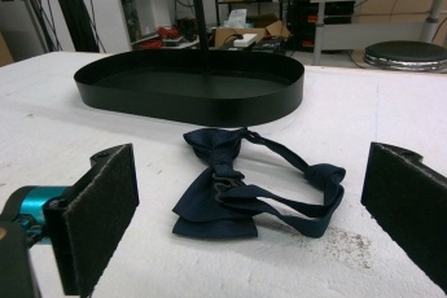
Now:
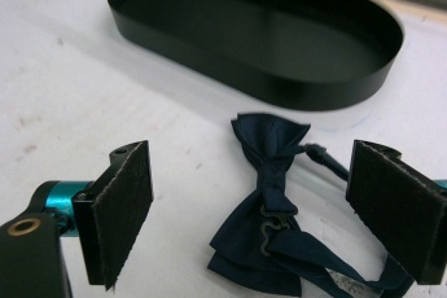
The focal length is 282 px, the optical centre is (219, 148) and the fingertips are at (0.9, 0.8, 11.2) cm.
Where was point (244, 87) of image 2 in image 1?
[193, 119]
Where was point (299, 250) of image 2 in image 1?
[246, 191]
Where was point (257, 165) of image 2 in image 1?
[207, 157]
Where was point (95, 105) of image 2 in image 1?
[63, 149]
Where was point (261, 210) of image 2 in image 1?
[213, 176]
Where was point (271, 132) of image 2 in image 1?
[216, 135]
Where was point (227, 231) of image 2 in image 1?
[187, 199]
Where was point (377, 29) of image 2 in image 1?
[289, 72]
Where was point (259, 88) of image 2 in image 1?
[204, 114]
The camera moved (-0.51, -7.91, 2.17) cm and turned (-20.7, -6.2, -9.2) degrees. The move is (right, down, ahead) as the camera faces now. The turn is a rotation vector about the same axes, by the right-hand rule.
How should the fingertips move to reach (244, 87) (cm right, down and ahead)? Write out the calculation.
Same point in image 1: (193, 119)
Lens distortion: small
With the camera's turn undone = (193, 119) rotated by (20.7, 6.2, 9.2) degrees = (237, 6)
Parallax in y = 6 - 87 = -81 px
Pixels from centre = 6 - 148 = -142 px
Depth = (focal length * move down - pixels from centre * move ahead) / parallax = (282 * (-7.91) - (-142) * 2.17) / (-81) = (-2230.62 - (-308.14)) / (-81) = -1922.48 / (-81) = 23.7 cm
Right of the camera = (x - centre x) * depth / focal length = (244 - 219) * 23.7 / 282 = 2.1 cm
Down from the camera = (y - centre y) * depth / focal length = (87 - 148) * 23.7 / 282 = -5.1 cm
From the fingertips = (right, down, depth) - fingertips = (2.1, -5.1, 23.7) - (0.9, 0.8, 11.2) = (1.2, -5.9, 12.5) cm
Is that point where the fingertips would close? no
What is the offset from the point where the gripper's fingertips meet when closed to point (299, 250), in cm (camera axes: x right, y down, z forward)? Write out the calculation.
Same point in image 1: (246, 191)
Lens distortion: small
With the camera's turn undone = (246, 191) rotated by (20.7, 6.2, 9.2) degrees = (279, 95)
Parallax in y = 95 - 250 = -155 px
Pixels from centre = 95 - 148 = -53 px
Depth = (focal length * move down - pixels from centre * move ahead) / parallax = (282 * (-7.91) - (-53) * 2.17) / (-155) = (-2230.62 - (-115.01)) / (-155) = -2115.61 / (-155) = 13.6 cm
Right of the camera = (x - centre x) * depth / focal length = (299 - 219) * 13.6 / 282 = 3.9 cm
Down from the camera = (y - centre y) * depth / focal length = (250 - 148) * 13.6 / 282 = 4.9 cm
From the fingertips = (right, down, depth) - fingertips = (3.9, 4.9, 13.6) - (0.9, 0.8, 11.2) = (3.0, 4.1, 2.4) cm
Is that point where the fingertips would close? no
